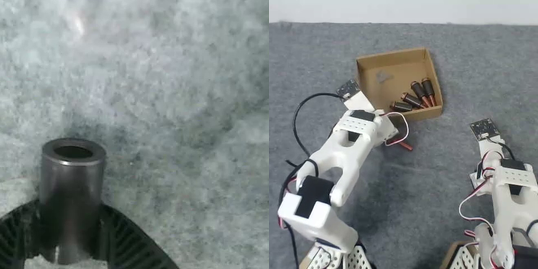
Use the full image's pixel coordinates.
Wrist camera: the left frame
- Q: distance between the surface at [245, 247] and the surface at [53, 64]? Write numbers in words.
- four inches
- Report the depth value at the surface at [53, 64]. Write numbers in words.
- four inches
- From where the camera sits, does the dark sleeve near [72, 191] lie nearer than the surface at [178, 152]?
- yes
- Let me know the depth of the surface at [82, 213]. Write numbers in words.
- four inches
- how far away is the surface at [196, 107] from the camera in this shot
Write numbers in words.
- five inches
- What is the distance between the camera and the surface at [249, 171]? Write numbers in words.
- five inches
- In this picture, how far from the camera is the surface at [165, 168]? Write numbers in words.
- five inches
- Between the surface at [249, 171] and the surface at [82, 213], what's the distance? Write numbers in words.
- two inches
